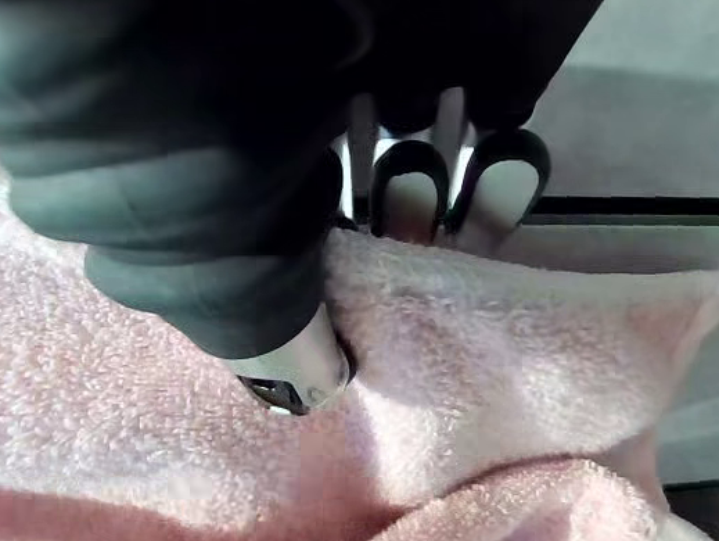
point [675, 372] depth estimate (inches) ... 5.2
Distance (point [180, 312], point [175, 237]) (inches) ... 0.6
camera depth of point [130, 405] (inches) ... 3.8
